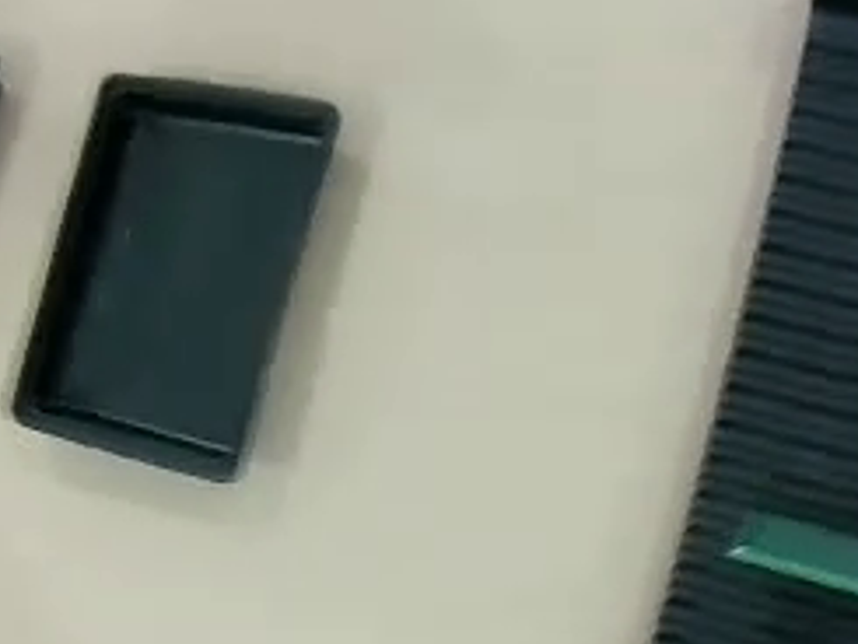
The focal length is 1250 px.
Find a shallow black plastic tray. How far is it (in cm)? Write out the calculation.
Location: (197, 176)
Edge pixels: (120, 454), (226, 87)
Apparent size = sqrt((226 - 120)^2 + (454 - 87)^2) = 382 px
Physical size: about 19.1 cm
Depth = focal length * physical size / apparent size = 1250 * 19.1 / 382 = 62.5 cm
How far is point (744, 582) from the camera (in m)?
0.526
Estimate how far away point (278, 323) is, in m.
0.583
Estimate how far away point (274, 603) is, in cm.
60.9
